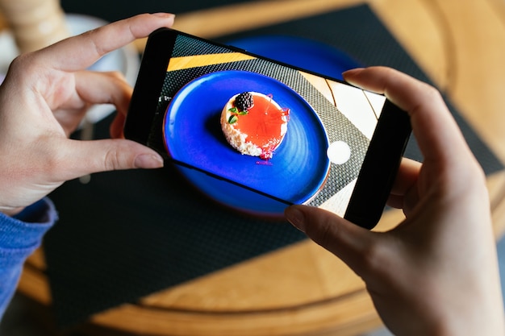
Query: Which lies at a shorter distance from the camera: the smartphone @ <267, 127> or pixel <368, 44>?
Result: the smartphone @ <267, 127>
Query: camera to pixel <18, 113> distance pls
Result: 32.5 centimetres
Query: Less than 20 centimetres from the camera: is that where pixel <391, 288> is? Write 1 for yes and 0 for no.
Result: 0
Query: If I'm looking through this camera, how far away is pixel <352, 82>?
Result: 34.3 centimetres
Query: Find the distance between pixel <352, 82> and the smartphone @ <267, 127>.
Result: 4.9 centimetres
